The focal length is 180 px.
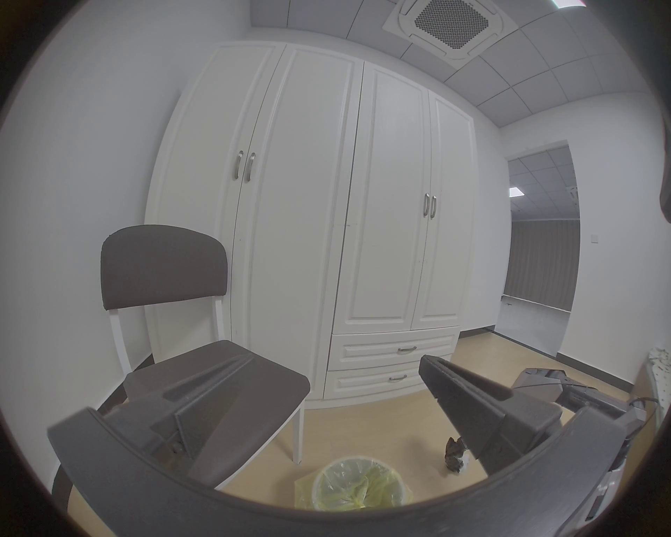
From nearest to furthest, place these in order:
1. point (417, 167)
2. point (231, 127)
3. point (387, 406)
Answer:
point (231, 127) → point (417, 167) → point (387, 406)

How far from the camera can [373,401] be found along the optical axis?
2.791 ft

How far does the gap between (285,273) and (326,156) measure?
471mm

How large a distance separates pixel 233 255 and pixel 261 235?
4.89 inches

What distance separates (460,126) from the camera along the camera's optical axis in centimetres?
77.0

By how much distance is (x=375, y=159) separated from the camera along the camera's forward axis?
2.217 feet

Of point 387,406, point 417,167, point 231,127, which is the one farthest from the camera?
point 387,406

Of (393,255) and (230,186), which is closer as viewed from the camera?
(230,186)

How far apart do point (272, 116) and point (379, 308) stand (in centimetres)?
90.2

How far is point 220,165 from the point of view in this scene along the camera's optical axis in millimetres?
532

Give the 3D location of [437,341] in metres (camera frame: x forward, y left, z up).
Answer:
(0.884, -0.563, -0.402)

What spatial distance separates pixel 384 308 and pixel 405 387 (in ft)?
1.851

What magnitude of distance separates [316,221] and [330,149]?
0.965 feet

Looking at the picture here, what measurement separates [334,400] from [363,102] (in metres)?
1.412

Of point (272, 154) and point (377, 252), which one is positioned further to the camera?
point (377, 252)

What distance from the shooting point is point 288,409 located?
1.083 ft

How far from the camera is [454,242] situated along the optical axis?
837mm

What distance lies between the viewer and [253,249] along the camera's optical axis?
1.992 ft

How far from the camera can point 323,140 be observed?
2.013 feet

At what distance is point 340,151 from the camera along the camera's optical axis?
636 mm

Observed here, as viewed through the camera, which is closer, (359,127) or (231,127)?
(231,127)

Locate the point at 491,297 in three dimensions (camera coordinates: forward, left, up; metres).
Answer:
(1.818, -1.948, -0.352)

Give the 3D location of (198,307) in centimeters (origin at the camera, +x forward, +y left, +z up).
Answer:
(57.1, 51.0, -14.2)
